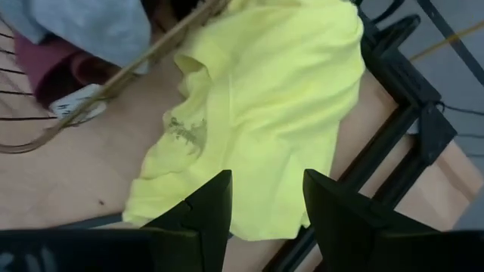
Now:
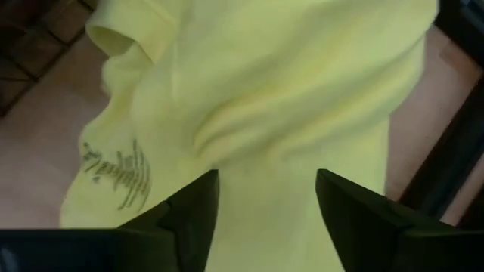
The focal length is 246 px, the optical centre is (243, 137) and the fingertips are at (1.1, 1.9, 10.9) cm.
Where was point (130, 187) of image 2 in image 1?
[194, 143]
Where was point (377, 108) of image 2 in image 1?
[329, 118]
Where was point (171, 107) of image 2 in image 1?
[227, 105]
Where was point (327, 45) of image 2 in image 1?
[306, 82]
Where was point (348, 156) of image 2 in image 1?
[310, 143]
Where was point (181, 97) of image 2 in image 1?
[233, 100]
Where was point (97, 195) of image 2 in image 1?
[176, 146]
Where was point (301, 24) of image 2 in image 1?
[296, 71]
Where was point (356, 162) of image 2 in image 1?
[315, 148]
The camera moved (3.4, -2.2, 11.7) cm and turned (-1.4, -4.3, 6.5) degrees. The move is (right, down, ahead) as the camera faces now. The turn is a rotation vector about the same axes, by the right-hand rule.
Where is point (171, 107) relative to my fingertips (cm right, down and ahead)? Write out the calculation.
Same point in image 1: (227, 105)
Lens distortion: small
Without the rotation = (227, 105) rotated by (1.4, 4.3, -6.5) degrees = (242, 100)
Disparity in x = 242 - 171 = 71 px
Pixels from centre = 242 - 243 = -1 px
Depth = (focal length · move right - pixels from centre · move ahead) / disparity = (246 · 3.4 - (-1) · 11.7) / 71 = (836.4 - (-11.7)) / 71 = 848.1 / 71 = 11.9 cm
Right of the camera = (x - centre x) · depth / focal length = (171 - 243) · 11.9 / 246 = -3.5 cm
Down from the camera = (y - centre y) · depth / focal length = (107 - 137) · 11.9 / 246 = -1.5 cm
From the fingertips = (right, down, depth) - fingertips = (-3.5, -1.5, 11.9) - (1.1, 1.9, 10.9) = (-4.6, -3.4, 1.0) cm
Between the fingers? no
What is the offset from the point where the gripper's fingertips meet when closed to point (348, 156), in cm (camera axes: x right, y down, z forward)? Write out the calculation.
Same point in image 1: (310, 143)
Lens distortion: small
Without the rotation = (310, 143) rotated by (1.4, 4.3, -6.5) degrees = (330, 128)
Disparity in y = 128 - 156 = -28 px
Pixels from centre = 128 - 137 = -9 px
Depth = (focal length · move down - pixels from centre · move ahead) / disparity = (246 · (-2.2) - (-9) · 11.7) / (-28) = (-541.2 - (-105.3)) / (-28) = -435.9 / (-28) = 15.6 cm
Right of the camera = (x - centre x) · depth / focal length = (348 - 243) · 15.6 / 246 = 6.7 cm
Down from the camera = (y - centre y) · depth / focal length = (156 - 137) · 15.6 / 246 = 1.2 cm
From the fingertips = (right, down, depth) - fingertips = (6.7, 1.2, 15.6) - (1.1, 1.9, 10.9) = (5.6, -0.7, 4.7) cm
Between the fingers? no
